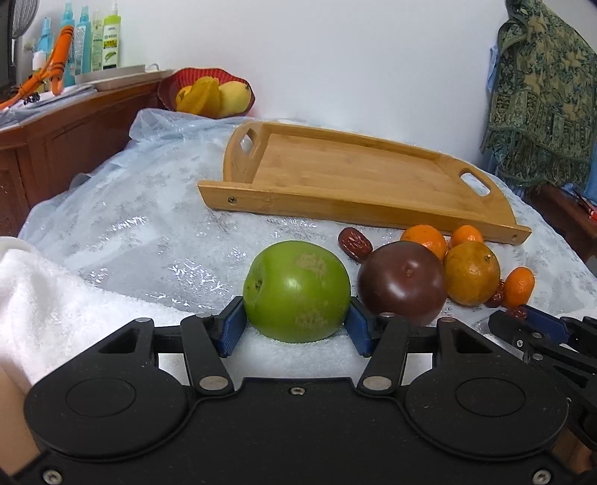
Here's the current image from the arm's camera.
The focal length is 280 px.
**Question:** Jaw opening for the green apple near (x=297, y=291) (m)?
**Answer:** Looks like 0.055 meters.

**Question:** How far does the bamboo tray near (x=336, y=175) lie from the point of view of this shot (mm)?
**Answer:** Estimated at 327 millimeters.

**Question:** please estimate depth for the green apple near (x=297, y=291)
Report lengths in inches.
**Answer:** The depth is 5.2 inches.

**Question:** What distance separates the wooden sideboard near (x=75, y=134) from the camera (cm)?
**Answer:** About 28.8 centimeters from the camera.

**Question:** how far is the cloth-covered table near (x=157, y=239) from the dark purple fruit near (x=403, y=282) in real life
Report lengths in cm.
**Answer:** Roughly 19.0 centimeters.

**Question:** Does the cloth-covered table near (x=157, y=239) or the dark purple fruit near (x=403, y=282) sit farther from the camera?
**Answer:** The cloth-covered table sits farther back.

